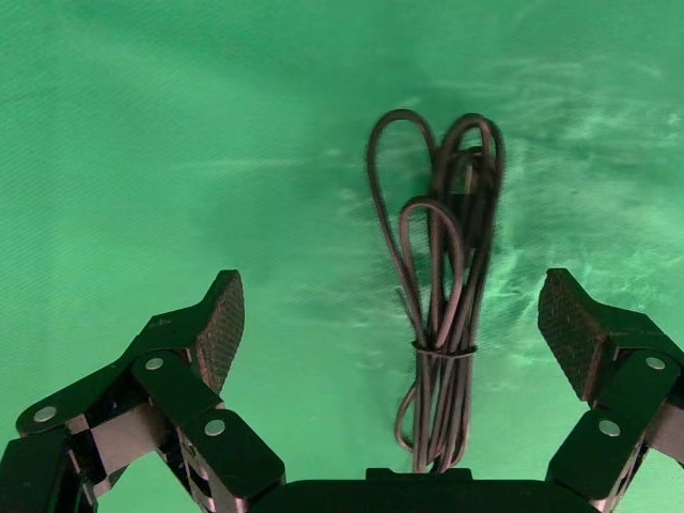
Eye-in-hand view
What's the distance from my viewpoint to the spot at pixel <335, 255>? Round it. Say it as you would aloud.
=> sixteen centimetres
Is the spot at pixel <141, 410> at a shallower depth than the spot at pixel <438, 25>?
=> yep
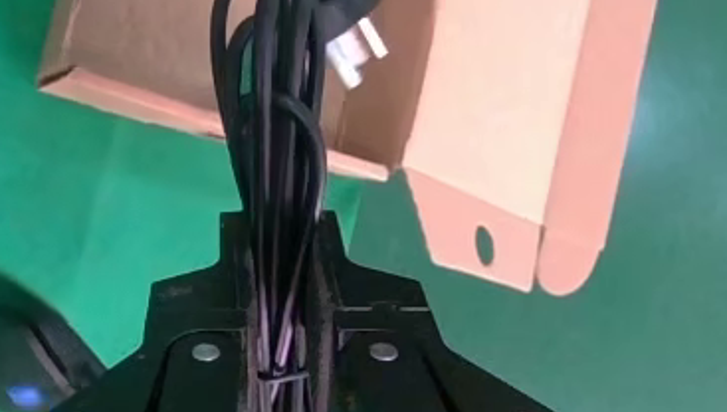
What's the distance from my viewpoint to the spot at pixel <597, 163>? Round it. Say it as you would aloud.
=> fifty-nine centimetres
Is the spot at pixel <119, 103> at a shallower depth than the spot at pixel <416, 10>?
=> yep
